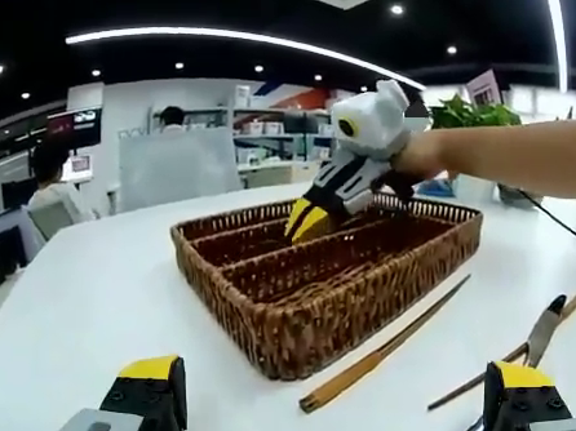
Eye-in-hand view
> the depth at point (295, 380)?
14.1 centimeters from the camera.
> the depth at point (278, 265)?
22.9 centimeters from the camera.
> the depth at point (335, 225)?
29.0 centimeters from the camera.
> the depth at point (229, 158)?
101.8 centimeters from the camera.
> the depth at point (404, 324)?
18.2 centimeters from the camera.
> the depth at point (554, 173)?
17.8 centimeters from the camera.
